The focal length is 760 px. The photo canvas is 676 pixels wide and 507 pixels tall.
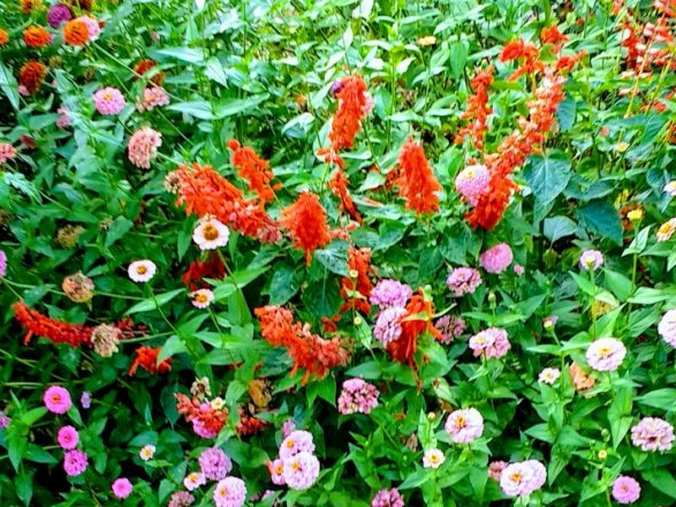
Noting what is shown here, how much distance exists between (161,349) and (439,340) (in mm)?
535

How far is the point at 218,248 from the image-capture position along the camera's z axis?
1580 mm

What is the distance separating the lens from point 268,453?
1459mm

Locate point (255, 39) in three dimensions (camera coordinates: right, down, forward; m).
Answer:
(-0.21, -0.55, 1.96)

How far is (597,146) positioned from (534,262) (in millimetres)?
280

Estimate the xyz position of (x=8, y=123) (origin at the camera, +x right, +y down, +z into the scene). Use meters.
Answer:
(-0.87, -0.34, 2.03)

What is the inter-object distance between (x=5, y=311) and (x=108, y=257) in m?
0.32

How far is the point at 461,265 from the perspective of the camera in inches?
58.7

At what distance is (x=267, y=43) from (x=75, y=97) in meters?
0.54

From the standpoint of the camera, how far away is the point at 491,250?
1400 mm

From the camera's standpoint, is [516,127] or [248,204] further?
[516,127]

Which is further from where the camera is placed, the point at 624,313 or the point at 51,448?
the point at 51,448

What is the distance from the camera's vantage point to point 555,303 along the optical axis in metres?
1.45

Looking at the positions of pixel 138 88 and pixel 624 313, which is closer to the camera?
pixel 624 313

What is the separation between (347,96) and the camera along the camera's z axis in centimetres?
135

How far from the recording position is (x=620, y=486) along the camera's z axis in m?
1.19

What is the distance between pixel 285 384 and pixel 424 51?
1079 millimetres

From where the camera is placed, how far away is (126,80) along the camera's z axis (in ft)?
5.83

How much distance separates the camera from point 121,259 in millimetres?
1615

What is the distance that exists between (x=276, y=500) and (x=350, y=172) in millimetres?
685

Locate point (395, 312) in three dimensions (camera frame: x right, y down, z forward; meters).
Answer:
(0.10, 0.10, 1.28)
